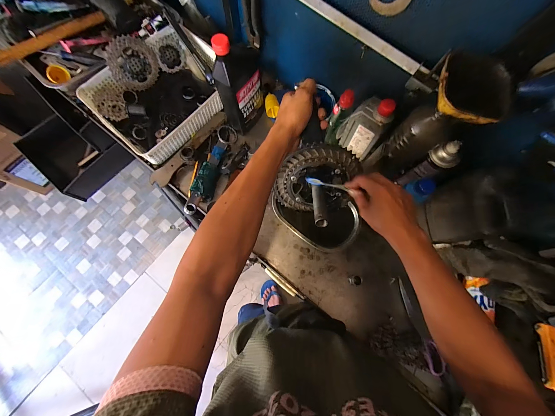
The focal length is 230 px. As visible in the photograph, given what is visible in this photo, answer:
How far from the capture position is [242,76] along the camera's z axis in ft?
1.612

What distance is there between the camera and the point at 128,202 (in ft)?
4.773

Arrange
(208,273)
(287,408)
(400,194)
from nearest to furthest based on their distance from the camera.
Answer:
1. (287,408)
2. (208,273)
3. (400,194)

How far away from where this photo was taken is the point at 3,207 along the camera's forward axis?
1.419m

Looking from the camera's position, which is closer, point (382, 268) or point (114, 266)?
point (382, 268)

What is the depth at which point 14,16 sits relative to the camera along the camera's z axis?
54.5cm

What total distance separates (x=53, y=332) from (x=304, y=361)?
1.658 m

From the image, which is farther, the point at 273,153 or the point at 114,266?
the point at 114,266

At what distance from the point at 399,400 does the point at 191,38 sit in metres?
0.846

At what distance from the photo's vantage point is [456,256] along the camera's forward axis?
1.710 ft

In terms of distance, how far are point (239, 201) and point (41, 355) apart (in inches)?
67.80

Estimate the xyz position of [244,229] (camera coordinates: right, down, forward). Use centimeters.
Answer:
(-4.5, 2.9, 31.1)

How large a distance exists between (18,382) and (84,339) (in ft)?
1.039

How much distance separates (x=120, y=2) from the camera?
1.966 feet

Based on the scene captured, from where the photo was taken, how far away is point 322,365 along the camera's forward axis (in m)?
0.309

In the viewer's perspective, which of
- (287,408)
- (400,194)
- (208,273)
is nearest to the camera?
(287,408)

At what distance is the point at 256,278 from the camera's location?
133.5cm

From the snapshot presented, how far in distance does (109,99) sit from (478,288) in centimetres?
98.2

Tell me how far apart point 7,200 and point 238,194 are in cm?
194.9

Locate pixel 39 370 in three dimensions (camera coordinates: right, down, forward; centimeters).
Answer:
(-124.1, 84.6, 121.5)

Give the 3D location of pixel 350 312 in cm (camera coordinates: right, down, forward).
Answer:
(16.6, 23.7, 52.8)

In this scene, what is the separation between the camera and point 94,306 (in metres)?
1.287

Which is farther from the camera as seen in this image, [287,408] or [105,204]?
[105,204]
